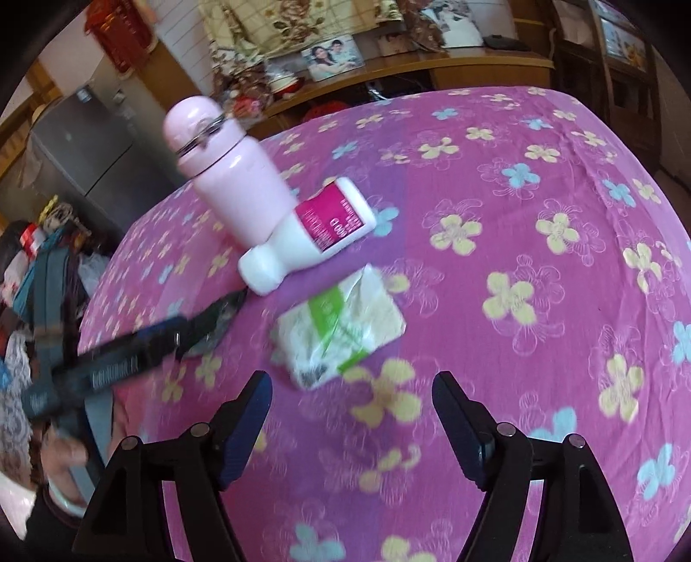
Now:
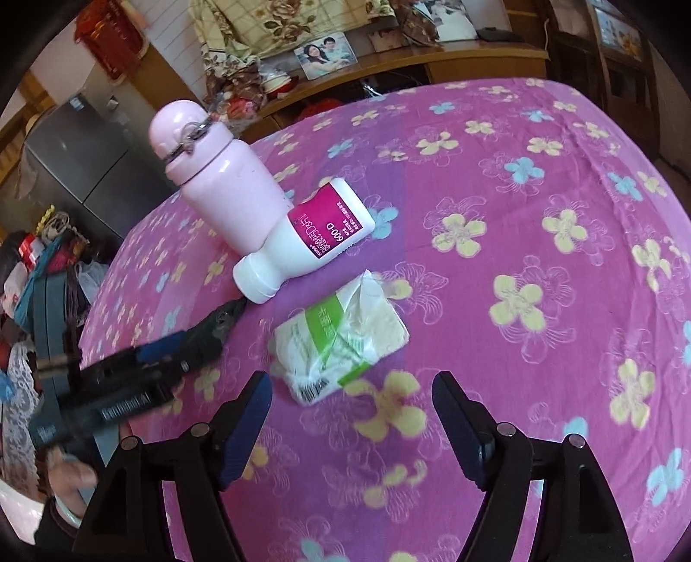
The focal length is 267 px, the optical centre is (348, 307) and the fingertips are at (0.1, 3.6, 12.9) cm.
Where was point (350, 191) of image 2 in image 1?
[355, 189]
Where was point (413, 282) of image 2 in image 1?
[411, 276]
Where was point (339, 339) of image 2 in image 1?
[339, 327]
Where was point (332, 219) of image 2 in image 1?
[336, 216]
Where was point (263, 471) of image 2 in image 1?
[261, 457]
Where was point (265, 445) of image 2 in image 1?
[264, 430]
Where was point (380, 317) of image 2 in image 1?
[379, 308]
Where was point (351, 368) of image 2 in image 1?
[350, 356]
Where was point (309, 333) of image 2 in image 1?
[311, 321]
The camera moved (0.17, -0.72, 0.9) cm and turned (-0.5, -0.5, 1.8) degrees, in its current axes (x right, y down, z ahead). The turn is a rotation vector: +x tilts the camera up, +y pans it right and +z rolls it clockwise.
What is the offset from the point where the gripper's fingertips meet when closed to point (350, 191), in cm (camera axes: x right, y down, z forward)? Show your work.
Same point in image 1: (355, 189)
Lens distortion: small
Without the rotation = (355, 189) rotated by (0.5, 0.5, -1.8) degrees = (354, 186)
Disparity in y = 186 − 191 = -5 px, too small to triangulate
Depth by eye ≈ 16.5 cm
Right of the camera ≈ 0.2 cm
Down from the camera ≈ -7.7 cm
From the fingertips = (right, down, depth) − fingertips = (0.2, -7.7, 16.5) − (0.1, 3.6, 12.9) = (0.1, -11.3, 3.6) cm
Is that point where the fingertips would close? no
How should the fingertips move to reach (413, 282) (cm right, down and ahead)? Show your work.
Same point in image 1: (411, 276)
Lens distortion: small
Without the rotation = (411, 276) rotated by (0.5, 0.5, -1.8) degrees = (412, 272)
Disparity in y = 272 − 282 = -10 px
Pixels from centre = 272 − 307 = -35 px
Depth = (focal length × move down − pixels from centre × move ahead) ÷ disparity = (267 × (-0.72) − (-35) × 0.9) ÷ (-10) = (-192.24 − (-31.5)) ÷ (-10) = -160.74 ÷ (-10) = 16.1 cm
Right of the camera = (x − centre x) × depth ÷ focal length = (413 − 348) × 16.1 ÷ 267 = 3.9 cm
Down from the camera = (y − centre y) × depth ÷ focal length = (282 − 307) × 16.1 ÷ 267 = -1.5 cm
From the fingertips = (right, down, depth) − fingertips = (3.9, -1.5, 16.1) − (0.1, 3.6, 12.9) = (3.8, -5.1, 3.2) cm
Is that point where the fingertips would close? no
